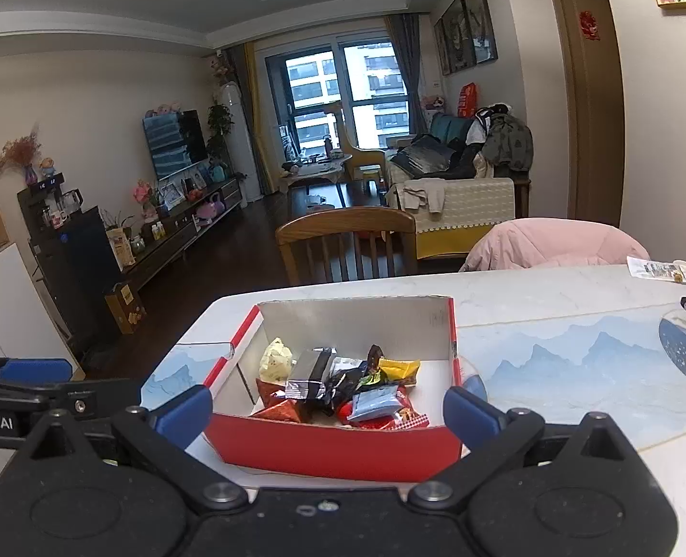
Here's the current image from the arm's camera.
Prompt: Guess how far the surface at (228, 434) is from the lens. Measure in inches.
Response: 13.5 in

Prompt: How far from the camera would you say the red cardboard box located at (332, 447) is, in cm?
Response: 31.4 cm

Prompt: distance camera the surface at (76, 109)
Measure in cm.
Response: 207.5 cm

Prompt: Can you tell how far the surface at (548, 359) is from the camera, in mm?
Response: 458 mm

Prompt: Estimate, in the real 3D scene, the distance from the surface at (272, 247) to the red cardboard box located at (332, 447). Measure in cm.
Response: 296.1 cm

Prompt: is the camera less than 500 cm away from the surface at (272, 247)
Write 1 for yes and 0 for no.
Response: 1

